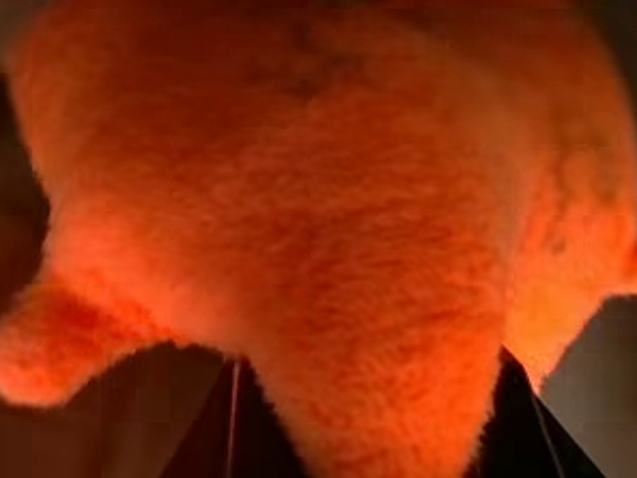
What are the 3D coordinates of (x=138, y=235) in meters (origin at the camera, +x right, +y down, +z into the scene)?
(-0.018, 0.000, 0.082)

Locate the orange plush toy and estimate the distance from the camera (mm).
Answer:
(330, 205), 73 mm

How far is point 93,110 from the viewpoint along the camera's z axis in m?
0.090

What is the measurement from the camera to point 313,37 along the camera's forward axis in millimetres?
84

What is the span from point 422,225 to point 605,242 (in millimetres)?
69

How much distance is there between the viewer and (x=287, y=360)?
0.231 ft

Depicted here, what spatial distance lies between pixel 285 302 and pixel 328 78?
0.88 inches

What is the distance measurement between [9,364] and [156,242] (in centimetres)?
2.9

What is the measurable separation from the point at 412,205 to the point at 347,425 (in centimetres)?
1.9

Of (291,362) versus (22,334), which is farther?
(22,334)

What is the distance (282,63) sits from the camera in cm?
8.3

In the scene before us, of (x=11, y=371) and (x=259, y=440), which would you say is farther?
(x=11, y=371)

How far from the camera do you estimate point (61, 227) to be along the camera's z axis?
0.092m

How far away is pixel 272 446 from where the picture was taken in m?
0.069

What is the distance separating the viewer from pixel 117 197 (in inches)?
3.33

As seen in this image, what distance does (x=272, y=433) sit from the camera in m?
0.070

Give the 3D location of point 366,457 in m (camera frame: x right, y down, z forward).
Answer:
(0.004, 0.017, 0.067)
